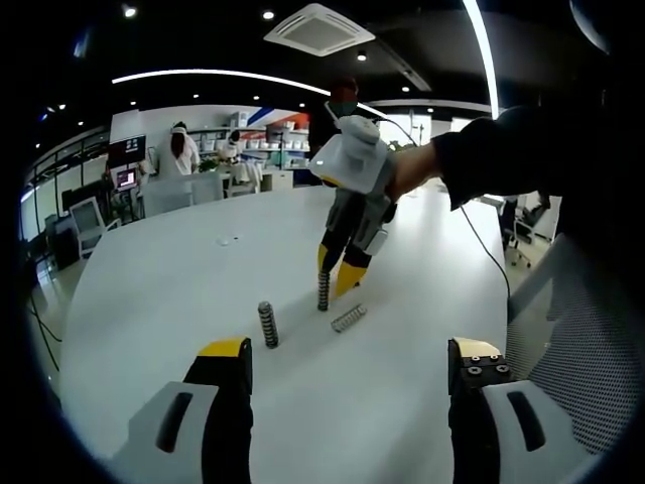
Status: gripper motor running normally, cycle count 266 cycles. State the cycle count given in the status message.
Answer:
266 cycles
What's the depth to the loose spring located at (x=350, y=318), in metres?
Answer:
~0.262 metres
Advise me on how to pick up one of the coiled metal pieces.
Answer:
Grip it gently by its sides.
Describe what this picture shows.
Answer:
A hand-held gripper with yellow-tipped fingers reaches down to a metal spring on a large white table, with other springs nearby and people in an office or lab behind.
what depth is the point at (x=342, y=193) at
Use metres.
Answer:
~0.262 metres
